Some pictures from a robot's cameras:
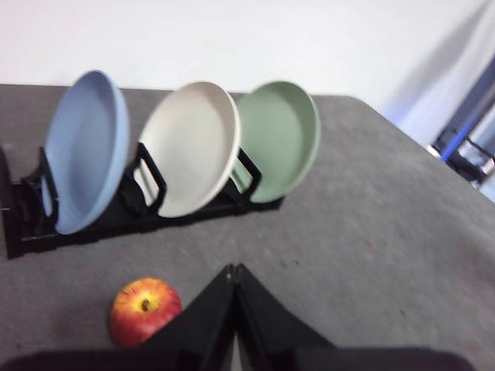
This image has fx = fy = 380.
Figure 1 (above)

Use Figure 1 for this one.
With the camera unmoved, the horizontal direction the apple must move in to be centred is right.
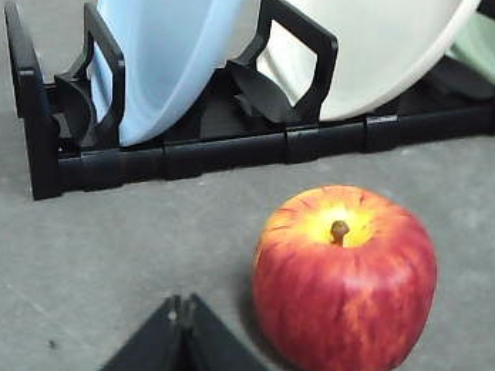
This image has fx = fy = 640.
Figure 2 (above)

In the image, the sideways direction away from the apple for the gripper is left.
